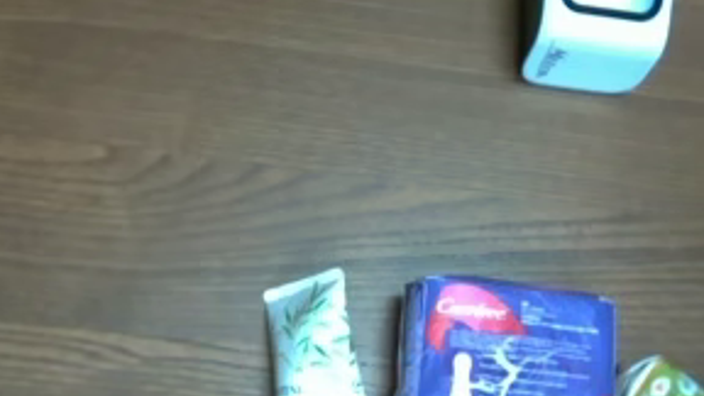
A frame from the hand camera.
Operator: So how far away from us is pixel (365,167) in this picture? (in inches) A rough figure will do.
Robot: Depth: 22 inches.
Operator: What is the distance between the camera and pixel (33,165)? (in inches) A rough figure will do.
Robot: Its depth is about 20 inches.
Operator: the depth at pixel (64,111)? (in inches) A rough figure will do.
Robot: 21 inches, roughly.
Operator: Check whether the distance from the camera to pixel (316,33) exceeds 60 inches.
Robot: No.
